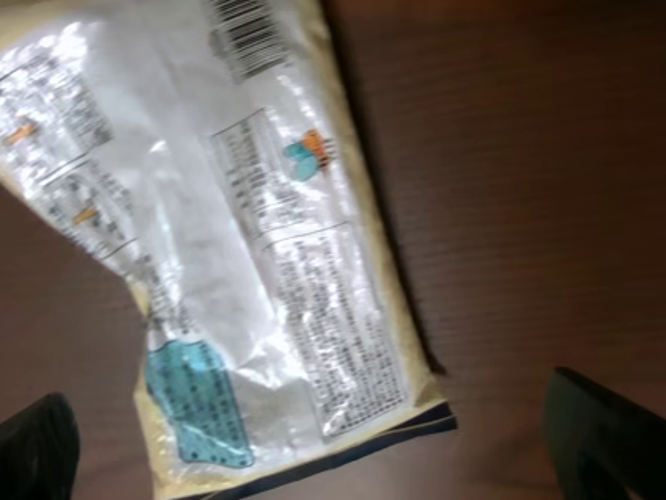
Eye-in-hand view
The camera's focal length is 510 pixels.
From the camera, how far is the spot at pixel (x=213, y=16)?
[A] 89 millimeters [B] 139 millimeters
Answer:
B
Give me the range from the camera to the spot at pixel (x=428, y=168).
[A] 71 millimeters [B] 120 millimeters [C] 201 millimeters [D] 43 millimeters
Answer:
C
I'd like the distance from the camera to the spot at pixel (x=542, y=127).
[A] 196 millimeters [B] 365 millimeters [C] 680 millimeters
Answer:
A
